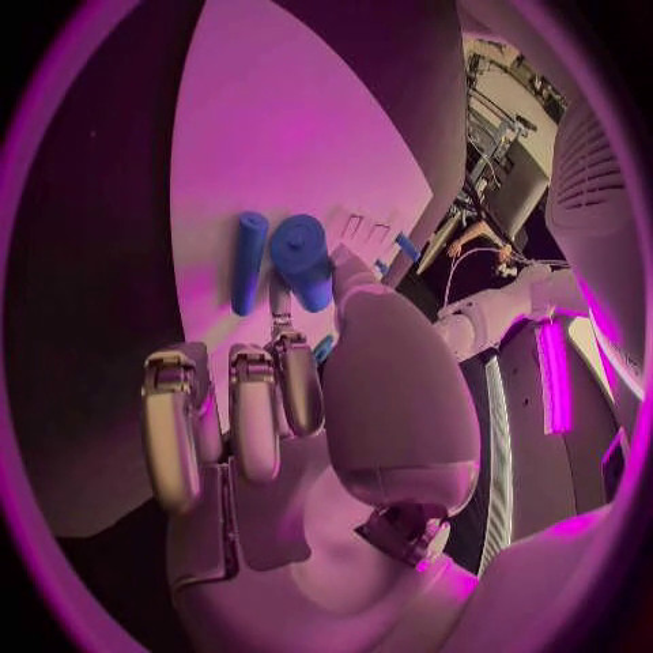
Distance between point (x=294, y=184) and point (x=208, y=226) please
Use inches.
Somewhere around 1.9 inches.
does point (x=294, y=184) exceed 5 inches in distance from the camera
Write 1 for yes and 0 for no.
0
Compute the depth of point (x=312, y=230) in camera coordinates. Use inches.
Estimated at 4.2 inches.
